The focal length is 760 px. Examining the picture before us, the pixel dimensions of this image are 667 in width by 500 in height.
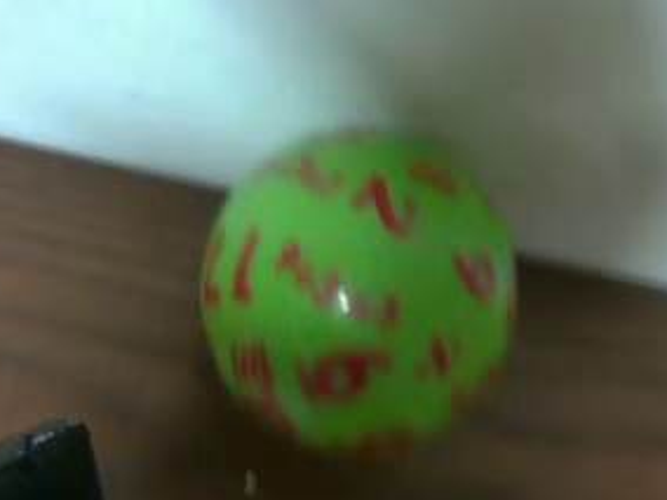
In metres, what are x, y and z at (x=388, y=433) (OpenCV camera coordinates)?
(0.011, 0.035, 0.147)

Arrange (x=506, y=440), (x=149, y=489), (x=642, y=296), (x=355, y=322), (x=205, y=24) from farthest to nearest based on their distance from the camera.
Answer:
(x=642, y=296) → (x=506, y=440) → (x=149, y=489) → (x=205, y=24) → (x=355, y=322)

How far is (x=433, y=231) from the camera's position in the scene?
0.462 ft

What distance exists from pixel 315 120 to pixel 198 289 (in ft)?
0.176

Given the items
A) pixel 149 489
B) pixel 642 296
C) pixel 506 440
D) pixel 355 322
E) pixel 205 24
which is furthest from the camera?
pixel 642 296

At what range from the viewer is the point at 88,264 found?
0.660 ft

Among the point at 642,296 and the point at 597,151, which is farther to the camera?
the point at 642,296

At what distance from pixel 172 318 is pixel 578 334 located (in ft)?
0.376

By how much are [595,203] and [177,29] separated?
0.381 feet

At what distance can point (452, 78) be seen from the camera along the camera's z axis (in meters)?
0.166

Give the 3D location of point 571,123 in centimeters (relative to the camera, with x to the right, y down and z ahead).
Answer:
(5.7, -3.0, 17.4)

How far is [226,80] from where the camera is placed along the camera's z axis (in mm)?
179

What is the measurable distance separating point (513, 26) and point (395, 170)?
39 mm

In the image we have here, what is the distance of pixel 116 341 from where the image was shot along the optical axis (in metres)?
0.195

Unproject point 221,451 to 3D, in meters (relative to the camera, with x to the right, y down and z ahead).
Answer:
(-0.025, 0.048, 0.189)

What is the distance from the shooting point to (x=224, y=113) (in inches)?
7.53

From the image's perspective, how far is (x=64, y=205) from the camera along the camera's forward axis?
8.12 inches

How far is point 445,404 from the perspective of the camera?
0.147 meters

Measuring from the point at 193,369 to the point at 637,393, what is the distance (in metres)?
0.126

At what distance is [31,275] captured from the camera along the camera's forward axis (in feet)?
0.647

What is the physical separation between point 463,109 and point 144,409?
10.3 centimetres

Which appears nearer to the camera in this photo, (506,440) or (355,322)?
(355,322)

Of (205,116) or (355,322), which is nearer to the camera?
(355,322)
